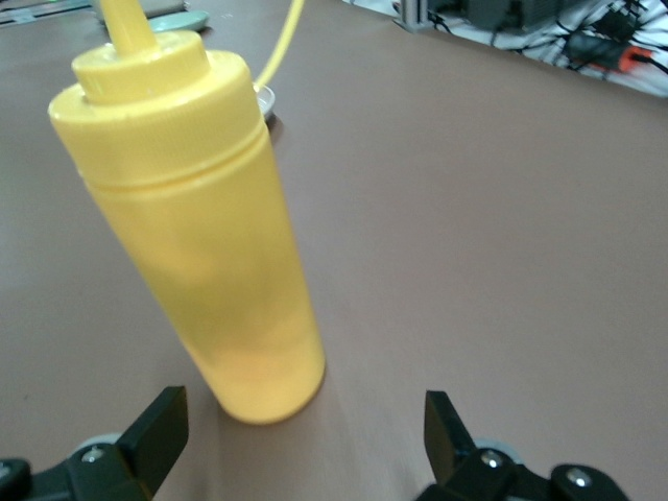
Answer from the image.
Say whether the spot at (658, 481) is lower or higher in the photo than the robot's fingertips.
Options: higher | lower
lower

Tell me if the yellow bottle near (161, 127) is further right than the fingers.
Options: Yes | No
No

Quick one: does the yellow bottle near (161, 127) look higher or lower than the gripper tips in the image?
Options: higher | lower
higher

